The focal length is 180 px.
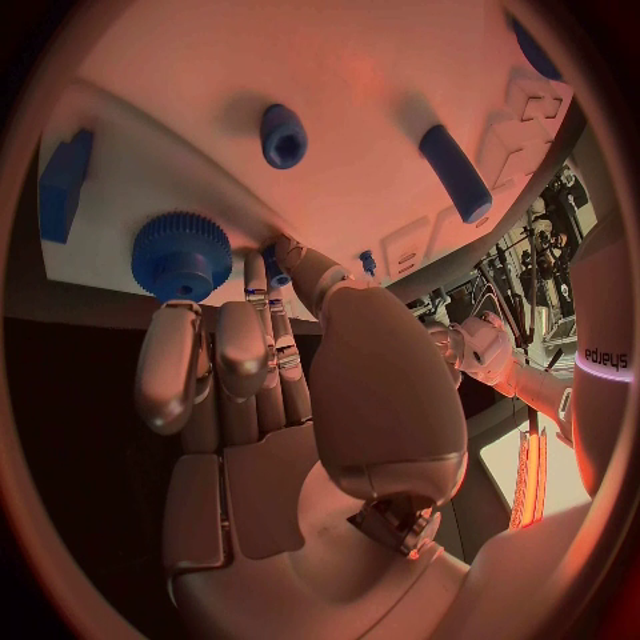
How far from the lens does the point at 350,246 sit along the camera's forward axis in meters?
0.154

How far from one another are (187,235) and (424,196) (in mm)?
166

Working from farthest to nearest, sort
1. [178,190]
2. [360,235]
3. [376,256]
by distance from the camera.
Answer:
[376,256] → [360,235] → [178,190]

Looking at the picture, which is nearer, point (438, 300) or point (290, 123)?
point (290, 123)

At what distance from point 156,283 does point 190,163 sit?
0.052 meters

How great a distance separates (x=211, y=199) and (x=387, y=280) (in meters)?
0.285

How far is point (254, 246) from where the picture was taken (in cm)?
11.3

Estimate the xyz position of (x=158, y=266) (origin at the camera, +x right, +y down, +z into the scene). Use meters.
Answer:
(-0.081, -0.022, 0.070)

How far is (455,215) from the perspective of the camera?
14.0cm

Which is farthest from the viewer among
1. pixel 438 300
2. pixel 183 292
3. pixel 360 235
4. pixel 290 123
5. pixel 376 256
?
pixel 438 300

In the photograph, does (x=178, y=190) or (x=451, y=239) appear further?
(x=451, y=239)

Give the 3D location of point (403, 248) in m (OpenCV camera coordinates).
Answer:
(0.096, -0.063, 0.177)

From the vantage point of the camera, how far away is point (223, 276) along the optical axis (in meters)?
0.106

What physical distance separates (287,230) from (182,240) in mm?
65

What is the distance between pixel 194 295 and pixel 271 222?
5.9 cm

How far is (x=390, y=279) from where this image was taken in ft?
0.956

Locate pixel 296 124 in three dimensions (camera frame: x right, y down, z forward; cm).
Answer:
(-0.5, -4.2, 3.7)

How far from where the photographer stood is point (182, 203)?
64 millimetres

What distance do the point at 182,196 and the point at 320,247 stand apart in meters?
0.101

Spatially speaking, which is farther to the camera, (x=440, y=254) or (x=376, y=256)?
(x=440, y=254)

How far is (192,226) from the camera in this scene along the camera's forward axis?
2.79 inches

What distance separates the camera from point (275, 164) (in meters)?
0.044

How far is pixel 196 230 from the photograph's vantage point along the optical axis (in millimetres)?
72
